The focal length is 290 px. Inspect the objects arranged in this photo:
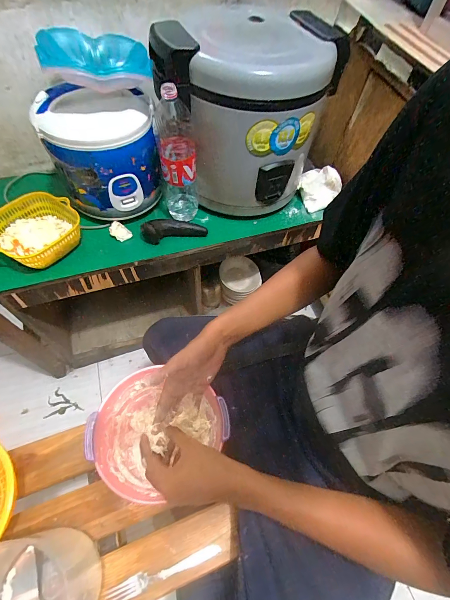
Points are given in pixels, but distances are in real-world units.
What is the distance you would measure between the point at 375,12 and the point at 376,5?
0.014 m

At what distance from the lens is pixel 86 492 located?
1.553 feet

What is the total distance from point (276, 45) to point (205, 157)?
0.809 ft

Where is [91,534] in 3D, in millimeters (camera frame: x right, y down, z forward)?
(-217, 383, 441)

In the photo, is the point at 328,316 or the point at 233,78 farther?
the point at 233,78

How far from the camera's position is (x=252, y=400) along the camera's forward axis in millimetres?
485

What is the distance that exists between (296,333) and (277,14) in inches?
29.28

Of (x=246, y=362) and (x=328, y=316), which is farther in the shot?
(x=246, y=362)

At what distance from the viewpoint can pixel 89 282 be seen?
29.27 inches

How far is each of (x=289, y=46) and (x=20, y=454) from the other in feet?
3.069

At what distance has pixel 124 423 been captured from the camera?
0.512 metres

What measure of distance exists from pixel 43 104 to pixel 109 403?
1.990 feet

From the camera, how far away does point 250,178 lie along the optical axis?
71.7 centimetres

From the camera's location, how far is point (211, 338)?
0.430 meters

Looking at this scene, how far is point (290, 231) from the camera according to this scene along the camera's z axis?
0.851m

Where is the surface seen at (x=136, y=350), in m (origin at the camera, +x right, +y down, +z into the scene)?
(-0.348, 0.205, 1.125)

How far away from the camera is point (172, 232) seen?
30.69 inches

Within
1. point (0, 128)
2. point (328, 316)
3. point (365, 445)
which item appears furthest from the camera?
point (0, 128)

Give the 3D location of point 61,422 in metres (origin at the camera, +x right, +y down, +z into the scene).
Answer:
(-0.568, 0.430, 0.974)

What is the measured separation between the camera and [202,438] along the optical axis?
505 millimetres

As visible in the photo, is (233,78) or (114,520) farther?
(233,78)

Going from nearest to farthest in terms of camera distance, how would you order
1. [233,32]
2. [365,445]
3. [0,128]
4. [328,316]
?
[365,445], [328,316], [233,32], [0,128]

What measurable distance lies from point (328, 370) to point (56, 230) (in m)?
0.695
